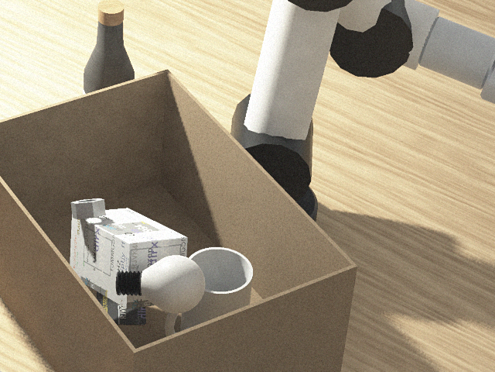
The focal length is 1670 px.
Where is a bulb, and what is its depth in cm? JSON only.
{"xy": [165, 284], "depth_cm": 166.7}
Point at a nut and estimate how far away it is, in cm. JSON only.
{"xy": [88, 208], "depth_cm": 176.5}
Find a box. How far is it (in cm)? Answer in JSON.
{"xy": [120, 250], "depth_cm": 172.1}
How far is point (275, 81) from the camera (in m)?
1.824
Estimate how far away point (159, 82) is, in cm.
192.7
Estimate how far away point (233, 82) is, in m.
2.206
